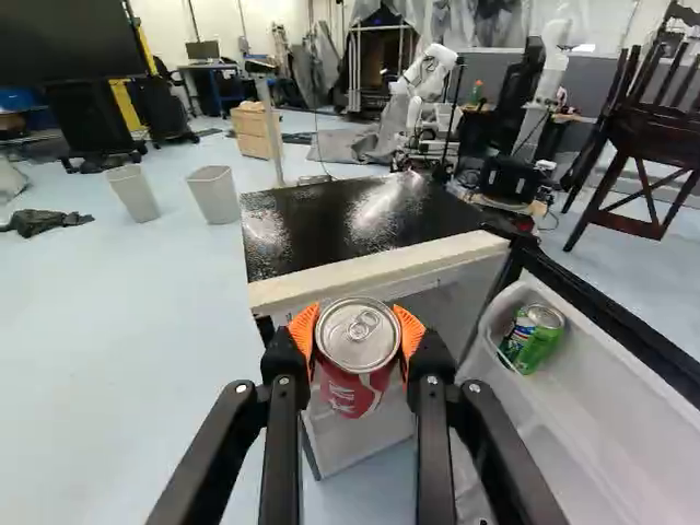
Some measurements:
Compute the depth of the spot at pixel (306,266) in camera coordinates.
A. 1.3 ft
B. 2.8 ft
A. 1.3 ft
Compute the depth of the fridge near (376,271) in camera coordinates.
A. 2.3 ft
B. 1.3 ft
B. 1.3 ft
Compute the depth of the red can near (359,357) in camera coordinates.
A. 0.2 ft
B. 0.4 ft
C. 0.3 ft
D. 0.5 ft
D. 0.5 ft
